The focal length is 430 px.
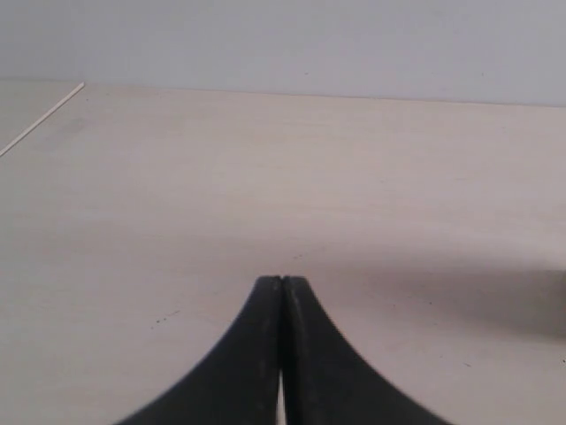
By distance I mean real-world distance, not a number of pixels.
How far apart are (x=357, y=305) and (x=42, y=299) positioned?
24.8cm

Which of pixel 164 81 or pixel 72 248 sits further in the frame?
pixel 164 81

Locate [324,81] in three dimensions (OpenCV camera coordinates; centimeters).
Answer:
(6.6, -17.2, 67.4)

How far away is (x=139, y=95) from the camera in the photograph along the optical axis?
678mm

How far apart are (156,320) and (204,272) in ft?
0.187

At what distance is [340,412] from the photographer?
0.061 meters

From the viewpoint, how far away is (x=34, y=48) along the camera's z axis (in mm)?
682

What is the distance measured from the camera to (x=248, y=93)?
69.2cm

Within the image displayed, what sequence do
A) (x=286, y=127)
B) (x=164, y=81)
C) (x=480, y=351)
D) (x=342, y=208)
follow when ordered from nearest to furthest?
1. (x=480, y=351)
2. (x=342, y=208)
3. (x=286, y=127)
4. (x=164, y=81)

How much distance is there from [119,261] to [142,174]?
0.459 ft

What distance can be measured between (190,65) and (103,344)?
475 millimetres

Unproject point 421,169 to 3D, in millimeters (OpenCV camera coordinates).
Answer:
(163, -27, 508)

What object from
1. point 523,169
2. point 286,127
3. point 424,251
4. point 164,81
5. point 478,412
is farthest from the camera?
point 164,81

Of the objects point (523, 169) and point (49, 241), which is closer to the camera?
point (49, 241)

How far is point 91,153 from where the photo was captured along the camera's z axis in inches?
20.95

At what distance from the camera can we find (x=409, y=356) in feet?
1.001

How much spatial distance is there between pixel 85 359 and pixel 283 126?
38.6cm

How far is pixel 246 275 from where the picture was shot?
0.367 meters

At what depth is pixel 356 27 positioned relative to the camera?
62.3cm

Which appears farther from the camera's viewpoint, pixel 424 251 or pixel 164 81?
pixel 164 81

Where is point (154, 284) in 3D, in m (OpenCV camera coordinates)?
(-0.104, 0.075, 0.359)

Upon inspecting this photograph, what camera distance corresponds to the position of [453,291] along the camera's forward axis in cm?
35.4

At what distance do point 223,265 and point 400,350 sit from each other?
0.518 ft
